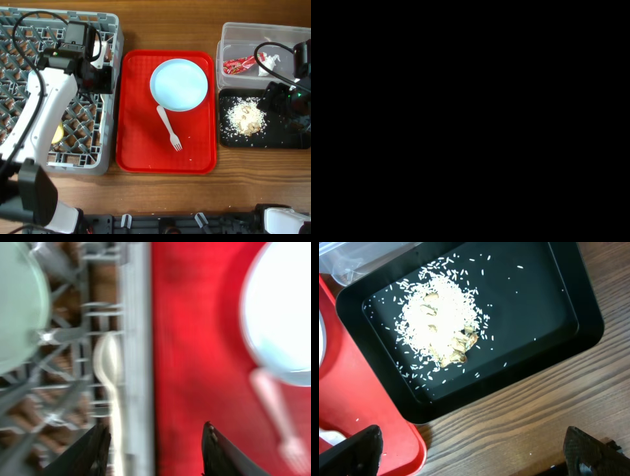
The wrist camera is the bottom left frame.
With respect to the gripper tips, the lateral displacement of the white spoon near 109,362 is 5 centimeters left.
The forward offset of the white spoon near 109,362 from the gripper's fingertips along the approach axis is 12 centimeters.
